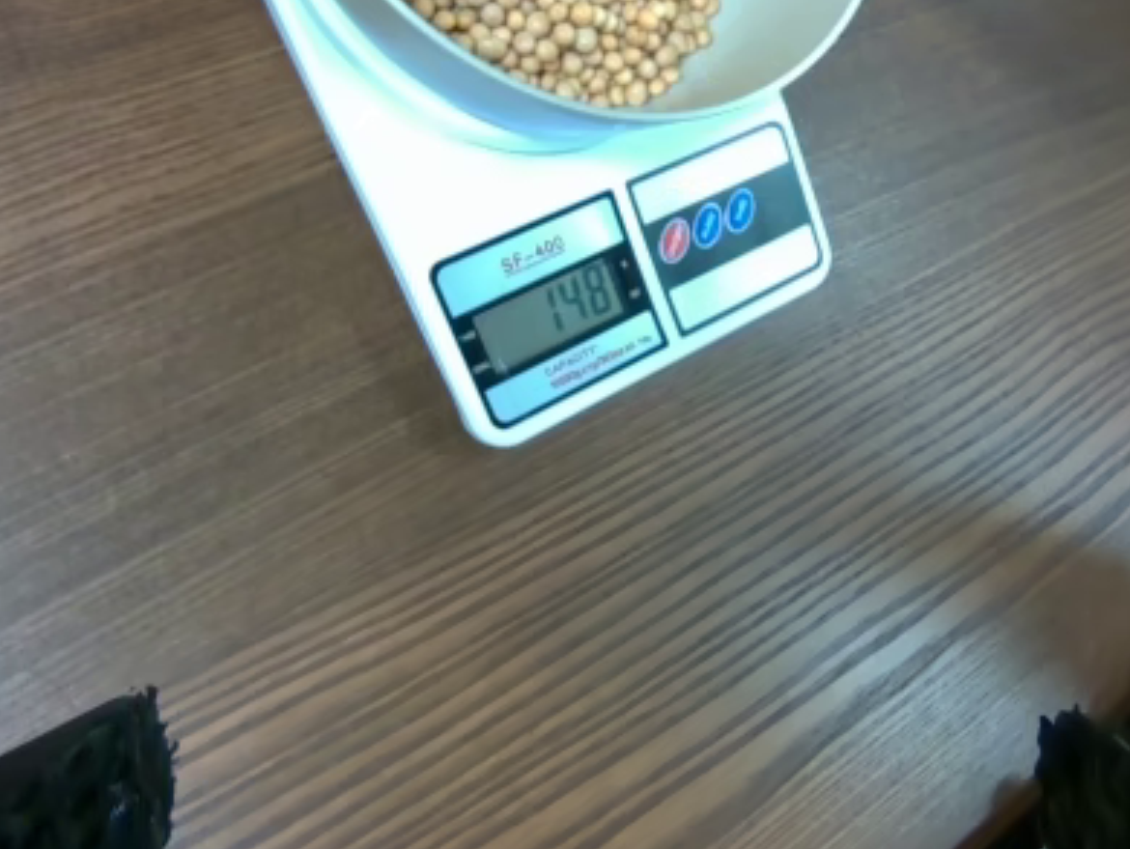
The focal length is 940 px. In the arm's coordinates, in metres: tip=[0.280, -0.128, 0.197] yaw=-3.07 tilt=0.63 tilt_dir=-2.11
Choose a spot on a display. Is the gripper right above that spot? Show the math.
Display: at (572, 305)
Where the gripper would land: (361, 558)
Gap right in the image ≈ 0.062 m
Gap up in the image ≈ 0.081 m
Image right, in the arm's axes = (cos(yaw), sin(yaw)) = (cos(-3.07), sin(-3.07)) = (-0.997, -0.072)
Image up, in the arm's axes = (-sin(yaw), cos(yaw)) = (0.072, -0.997)
Move = gap right × image right + gap up × image up = 0.062 × (-0.997, -0.072) + 0.081 × (0.072, -0.997) = (-0.056, -0.085) m
Goal = tip + move = (0.280, -0.128) + (-0.056, -0.085) = (0.224, -0.213) m
Distance to move = √((-0.056)² + (-0.085)²) = 0.102 m
Lined up (within 0.02 m)? 0.102 ≥ 0.02, so no
